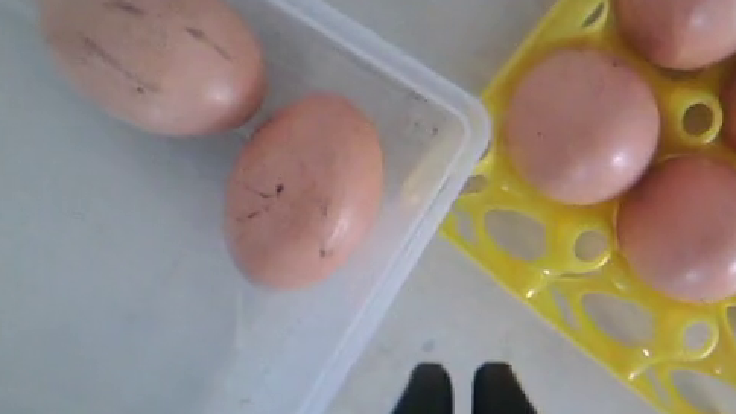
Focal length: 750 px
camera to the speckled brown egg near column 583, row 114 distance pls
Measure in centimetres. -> 19.6
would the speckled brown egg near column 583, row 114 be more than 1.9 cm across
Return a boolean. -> true
